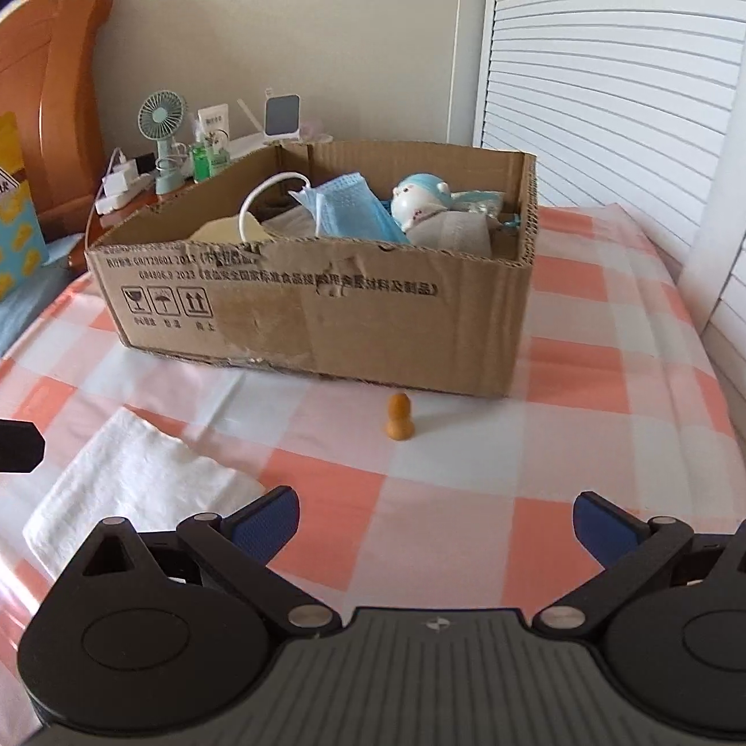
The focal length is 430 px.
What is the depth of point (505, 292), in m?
0.164
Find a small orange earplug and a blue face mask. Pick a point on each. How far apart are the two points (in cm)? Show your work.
Small orange earplug: at (399, 418), depth ≈ 18.9 cm
Blue face mask: at (352, 210), depth ≈ 17.3 cm
Offset across the image ≈ 9.4 cm
Depth offset = 18.9 - 17.3 = 1.6 cm
Total distance = sqrt(offset across the image^2 + depth offset^2) = sqrt(9.4^2 + 1.6^2) = 9.5 cm
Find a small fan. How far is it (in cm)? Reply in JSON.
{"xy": [163, 141], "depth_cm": 58.6}
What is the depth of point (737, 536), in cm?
7.1
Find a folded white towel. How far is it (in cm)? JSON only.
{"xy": [131, 477], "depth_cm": 16.2}
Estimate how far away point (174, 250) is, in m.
0.171
